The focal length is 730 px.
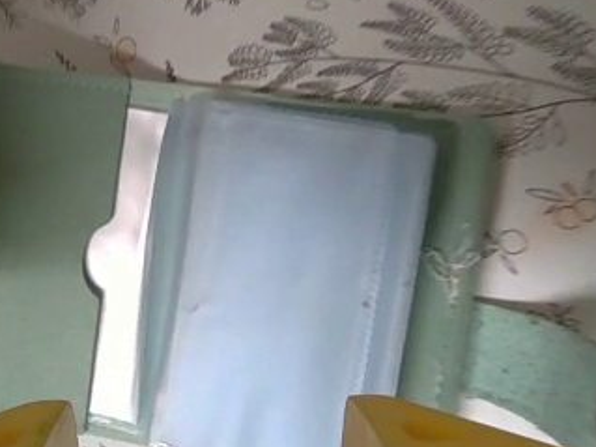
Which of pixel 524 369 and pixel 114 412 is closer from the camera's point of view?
pixel 524 369

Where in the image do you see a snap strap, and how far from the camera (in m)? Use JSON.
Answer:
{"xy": [568, 388], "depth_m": 0.167}

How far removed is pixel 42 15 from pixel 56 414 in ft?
0.576

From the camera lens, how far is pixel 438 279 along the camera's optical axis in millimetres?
178

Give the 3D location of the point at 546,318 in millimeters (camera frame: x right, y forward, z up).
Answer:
(53, 170, -20)

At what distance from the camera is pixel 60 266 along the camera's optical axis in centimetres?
20.9

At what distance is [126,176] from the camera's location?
211mm

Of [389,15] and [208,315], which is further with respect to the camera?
[208,315]

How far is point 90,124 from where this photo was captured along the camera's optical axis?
20.6cm

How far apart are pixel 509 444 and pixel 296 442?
0.119 m

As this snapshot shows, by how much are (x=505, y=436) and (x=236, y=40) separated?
5.52 inches

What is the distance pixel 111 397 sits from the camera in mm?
220

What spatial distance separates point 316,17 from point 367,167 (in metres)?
0.041

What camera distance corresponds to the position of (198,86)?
0.203 metres

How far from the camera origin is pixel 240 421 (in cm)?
20.0

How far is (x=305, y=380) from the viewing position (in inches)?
7.55

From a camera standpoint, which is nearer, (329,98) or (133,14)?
(329,98)

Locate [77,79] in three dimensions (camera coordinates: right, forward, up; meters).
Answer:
(-0.065, 0.205, 0.042)
